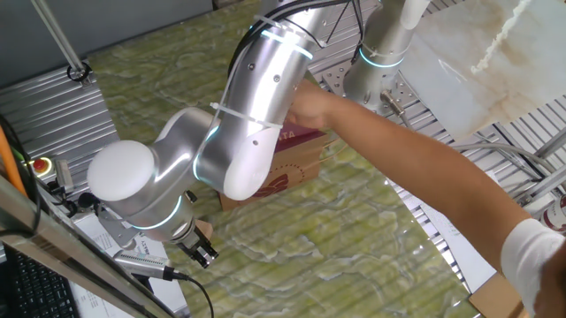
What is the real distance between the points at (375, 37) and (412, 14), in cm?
11.9
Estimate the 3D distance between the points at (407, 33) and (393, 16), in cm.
7.0
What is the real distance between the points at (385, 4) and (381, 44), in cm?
11.1
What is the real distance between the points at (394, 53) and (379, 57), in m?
0.039
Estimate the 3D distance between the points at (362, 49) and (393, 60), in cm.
8.9
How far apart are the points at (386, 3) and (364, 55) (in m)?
0.177
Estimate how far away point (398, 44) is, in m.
1.018
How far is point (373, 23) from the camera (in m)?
1.005
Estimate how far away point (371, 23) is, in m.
1.013
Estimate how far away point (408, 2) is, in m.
0.885
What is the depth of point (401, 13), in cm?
92.3
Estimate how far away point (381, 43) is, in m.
1.021
